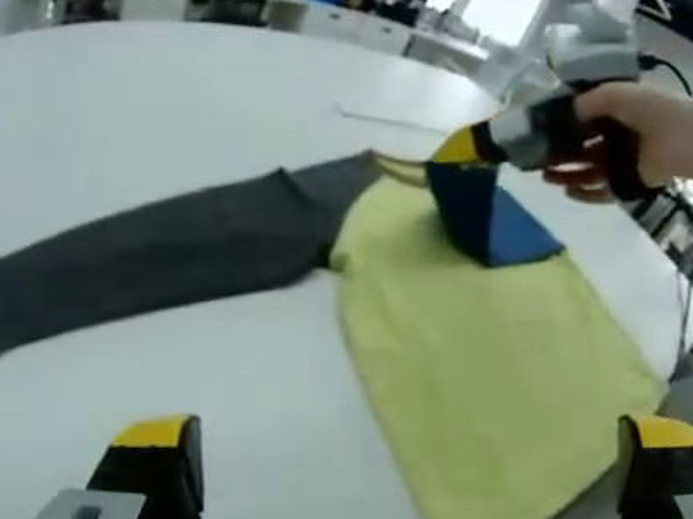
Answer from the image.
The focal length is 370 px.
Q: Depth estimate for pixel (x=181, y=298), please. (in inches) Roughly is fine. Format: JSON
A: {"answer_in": 9}
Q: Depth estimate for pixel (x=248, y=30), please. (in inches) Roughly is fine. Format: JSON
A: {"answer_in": 34}
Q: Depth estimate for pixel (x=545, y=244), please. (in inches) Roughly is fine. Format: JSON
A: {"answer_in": 17}
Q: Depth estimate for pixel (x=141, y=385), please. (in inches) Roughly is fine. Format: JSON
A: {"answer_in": 7}
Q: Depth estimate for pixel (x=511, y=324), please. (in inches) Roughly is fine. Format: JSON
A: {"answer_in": 12}
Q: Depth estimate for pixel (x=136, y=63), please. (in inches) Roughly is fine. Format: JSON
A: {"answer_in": 21}
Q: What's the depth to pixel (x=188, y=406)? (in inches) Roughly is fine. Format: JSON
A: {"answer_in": 7}
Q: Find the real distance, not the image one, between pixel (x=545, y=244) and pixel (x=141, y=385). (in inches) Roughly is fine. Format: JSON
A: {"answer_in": 19}
